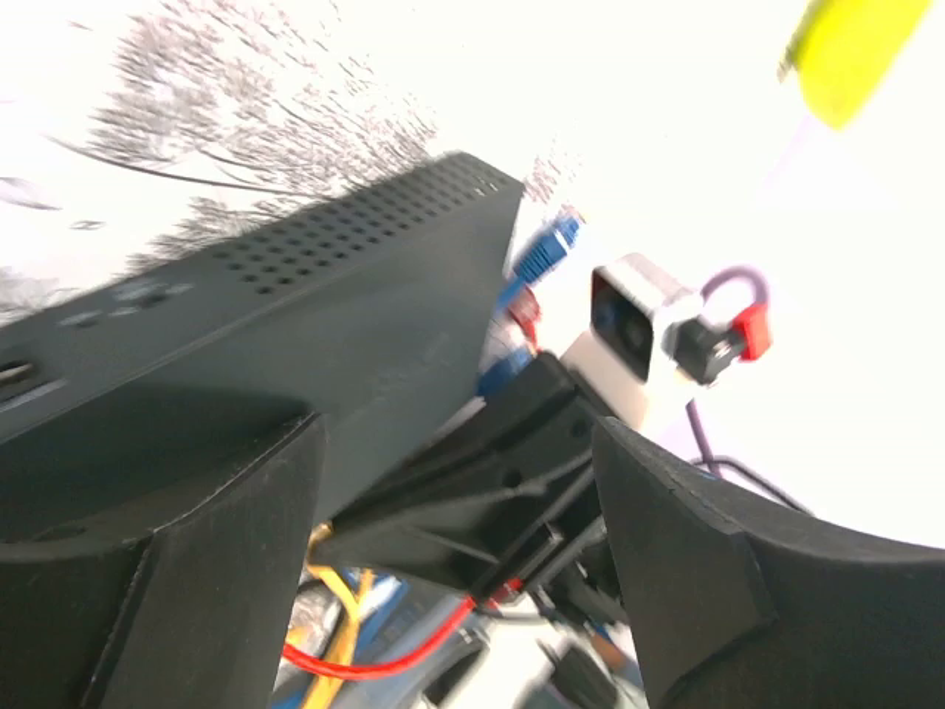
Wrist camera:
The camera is 10.3 centimeters above the table.
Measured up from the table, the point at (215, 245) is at 0.0 centimeters.
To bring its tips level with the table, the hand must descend 5.4 centimeters.
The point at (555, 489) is 6.9 centimeters above the table.
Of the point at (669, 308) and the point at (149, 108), the point at (669, 308) is higher.
